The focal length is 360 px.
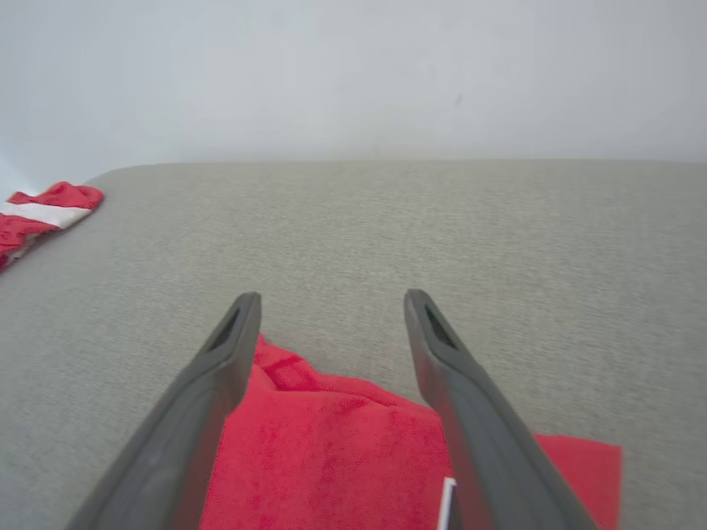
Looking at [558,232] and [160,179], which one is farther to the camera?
[160,179]

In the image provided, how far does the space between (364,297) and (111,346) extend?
20.3 centimetres

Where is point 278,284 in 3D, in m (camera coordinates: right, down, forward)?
(-0.058, 0.015, 0.276)

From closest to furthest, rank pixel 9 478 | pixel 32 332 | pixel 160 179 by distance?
1. pixel 9 478
2. pixel 32 332
3. pixel 160 179

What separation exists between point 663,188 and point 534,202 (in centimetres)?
9.5

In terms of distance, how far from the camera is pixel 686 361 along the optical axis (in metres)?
0.181

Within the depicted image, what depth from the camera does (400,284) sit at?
0.831 feet

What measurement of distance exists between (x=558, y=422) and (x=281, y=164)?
0.376 meters

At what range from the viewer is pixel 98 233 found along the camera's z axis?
1.319 feet

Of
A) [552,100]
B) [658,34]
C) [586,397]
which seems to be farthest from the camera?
[552,100]

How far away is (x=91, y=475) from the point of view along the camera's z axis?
0.208 m

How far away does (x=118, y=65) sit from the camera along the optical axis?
59.4cm

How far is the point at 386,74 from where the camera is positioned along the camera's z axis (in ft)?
1.554

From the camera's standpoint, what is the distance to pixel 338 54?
1.558 ft

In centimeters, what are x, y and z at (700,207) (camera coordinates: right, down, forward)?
(24.7, -4.1, 25.6)

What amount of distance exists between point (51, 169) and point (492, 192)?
103.6 cm

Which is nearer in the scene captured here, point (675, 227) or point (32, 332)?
point (675, 227)

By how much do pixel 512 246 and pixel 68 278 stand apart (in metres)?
0.410

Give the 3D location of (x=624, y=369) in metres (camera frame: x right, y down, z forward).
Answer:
(0.141, 0.055, 0.185)

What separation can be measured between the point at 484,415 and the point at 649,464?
0.497 feet

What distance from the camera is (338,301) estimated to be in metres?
0.253

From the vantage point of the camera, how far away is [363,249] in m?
0.286

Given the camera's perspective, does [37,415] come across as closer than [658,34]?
Yes
